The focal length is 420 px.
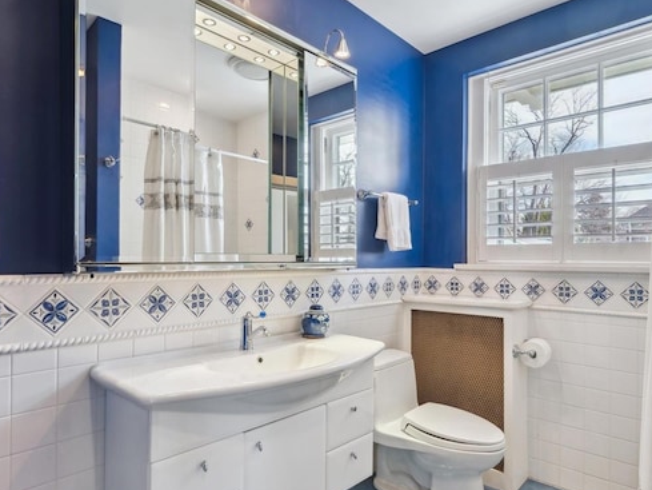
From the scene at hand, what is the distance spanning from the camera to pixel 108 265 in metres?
1.27

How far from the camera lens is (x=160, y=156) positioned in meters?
1.43

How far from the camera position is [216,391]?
1.09 meters

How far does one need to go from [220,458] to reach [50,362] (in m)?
0.55

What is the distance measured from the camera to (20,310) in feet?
3.74

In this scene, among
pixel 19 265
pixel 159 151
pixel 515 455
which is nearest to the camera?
pixel 19 265

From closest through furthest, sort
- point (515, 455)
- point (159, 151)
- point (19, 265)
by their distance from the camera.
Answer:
point (19, 265)
point (159, 151)
point (515, 455)

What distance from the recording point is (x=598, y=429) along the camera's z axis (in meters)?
1.97

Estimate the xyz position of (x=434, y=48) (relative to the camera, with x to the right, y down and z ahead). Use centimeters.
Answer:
(68, -123, 266)

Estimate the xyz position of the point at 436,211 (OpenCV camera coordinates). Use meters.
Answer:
(0.69, -0.20, 2.60)

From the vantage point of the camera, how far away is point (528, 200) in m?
2.28

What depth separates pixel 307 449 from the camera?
55.3 inches

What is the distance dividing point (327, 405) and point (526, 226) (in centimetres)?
150

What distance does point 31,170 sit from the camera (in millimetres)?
1190

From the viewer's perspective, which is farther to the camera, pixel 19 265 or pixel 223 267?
pixel 223 267

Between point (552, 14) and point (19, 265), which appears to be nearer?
point (19, 265)

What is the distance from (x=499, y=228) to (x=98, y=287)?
2025mm

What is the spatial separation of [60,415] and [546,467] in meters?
2.21

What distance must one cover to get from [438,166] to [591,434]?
165 centimetres

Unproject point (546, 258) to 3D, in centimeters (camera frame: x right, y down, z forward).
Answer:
(116, 7, 220)

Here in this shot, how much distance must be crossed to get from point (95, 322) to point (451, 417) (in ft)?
5.17

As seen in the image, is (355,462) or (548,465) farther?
(548,465)

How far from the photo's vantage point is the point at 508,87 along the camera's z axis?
8.10 feet
